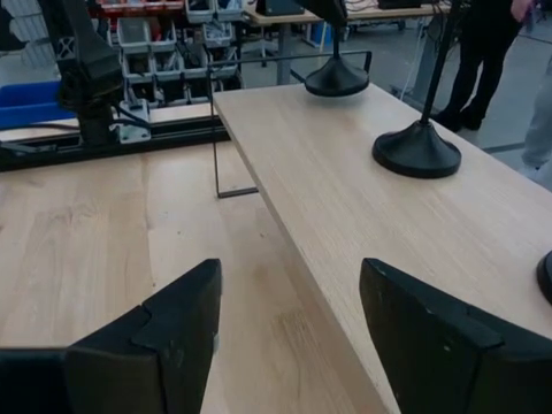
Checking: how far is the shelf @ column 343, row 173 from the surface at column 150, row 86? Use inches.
I'd say 82.9 inches.
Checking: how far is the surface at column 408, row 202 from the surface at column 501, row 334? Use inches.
I'd say 8.2 inches.
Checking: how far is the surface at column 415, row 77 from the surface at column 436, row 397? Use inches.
I'd say 133.8 inches.
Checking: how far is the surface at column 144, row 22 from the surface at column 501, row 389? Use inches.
I'd say 89.0 inches.
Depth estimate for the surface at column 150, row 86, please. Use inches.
I'd estimate 83.9 inches.
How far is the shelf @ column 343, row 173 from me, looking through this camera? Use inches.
Estimated at 11.6 inches.
